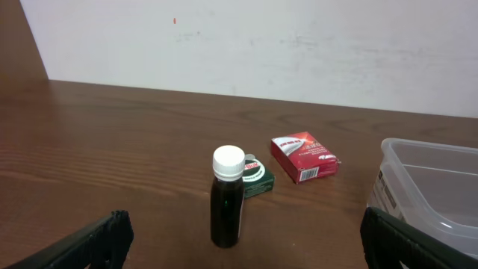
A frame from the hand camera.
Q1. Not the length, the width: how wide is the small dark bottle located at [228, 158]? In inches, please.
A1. I'd put it at 1.2 in.

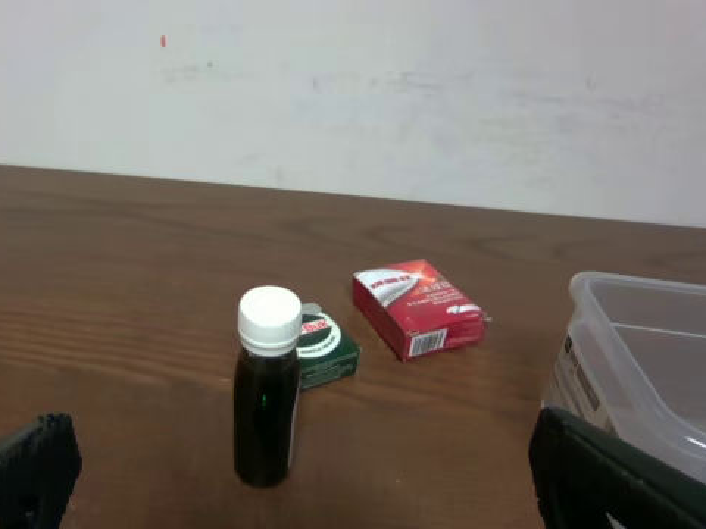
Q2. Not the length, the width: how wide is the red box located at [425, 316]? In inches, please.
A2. I'd put it at 3.0 in.

